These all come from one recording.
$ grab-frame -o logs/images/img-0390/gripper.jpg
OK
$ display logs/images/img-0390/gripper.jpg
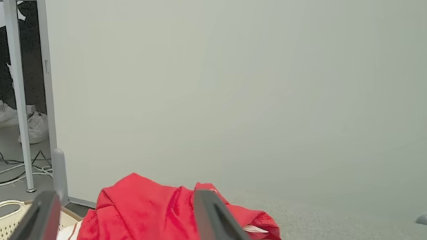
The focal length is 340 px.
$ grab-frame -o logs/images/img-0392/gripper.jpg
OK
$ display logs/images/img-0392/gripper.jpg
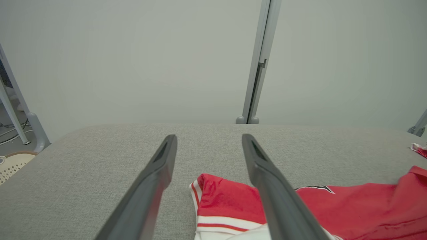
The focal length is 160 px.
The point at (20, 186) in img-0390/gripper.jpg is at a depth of 49.2 in.
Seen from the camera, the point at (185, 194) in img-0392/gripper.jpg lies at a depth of 9.3 in.
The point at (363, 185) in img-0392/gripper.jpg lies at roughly 10.3 in from the camera.
